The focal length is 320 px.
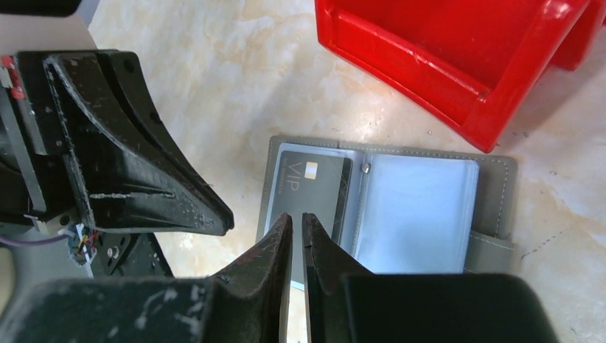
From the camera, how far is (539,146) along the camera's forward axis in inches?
5.98

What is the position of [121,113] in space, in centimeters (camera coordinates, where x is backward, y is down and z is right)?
(-17.6, -3.2, -10.0)

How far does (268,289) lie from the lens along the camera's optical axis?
2.91 inches

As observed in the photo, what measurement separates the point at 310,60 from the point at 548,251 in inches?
7.40

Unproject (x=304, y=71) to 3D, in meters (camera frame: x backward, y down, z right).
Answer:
(-0.241, -0.075, 0.001)

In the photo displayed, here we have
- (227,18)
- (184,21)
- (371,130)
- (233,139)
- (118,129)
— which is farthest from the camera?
(184,21)

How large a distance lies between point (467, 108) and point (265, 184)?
15.7cm

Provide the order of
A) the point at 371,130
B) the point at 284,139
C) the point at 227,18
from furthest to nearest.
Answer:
the point at 227,18 > the point at 284,139 > the point at 371,130

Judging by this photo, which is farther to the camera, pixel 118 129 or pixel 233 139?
pixel 233 139

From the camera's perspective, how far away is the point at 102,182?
185mm

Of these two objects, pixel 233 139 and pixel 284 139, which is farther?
pixel 233 139

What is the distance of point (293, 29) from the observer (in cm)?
25.2

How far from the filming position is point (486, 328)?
0.03 metres

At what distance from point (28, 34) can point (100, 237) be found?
283 mm

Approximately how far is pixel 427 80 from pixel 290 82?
0.12 meters

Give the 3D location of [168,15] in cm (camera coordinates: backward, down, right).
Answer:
(-36.5, -17.9, -15.4)

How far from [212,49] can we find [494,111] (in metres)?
0.26

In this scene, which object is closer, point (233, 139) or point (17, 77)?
point (17, 77)

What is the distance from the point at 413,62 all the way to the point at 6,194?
21.9 cm

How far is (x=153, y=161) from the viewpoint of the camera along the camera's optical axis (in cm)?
17.6

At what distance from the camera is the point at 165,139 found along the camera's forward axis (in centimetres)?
19.1

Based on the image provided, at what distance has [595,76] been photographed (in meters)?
0.14

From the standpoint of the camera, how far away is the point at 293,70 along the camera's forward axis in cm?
24.7
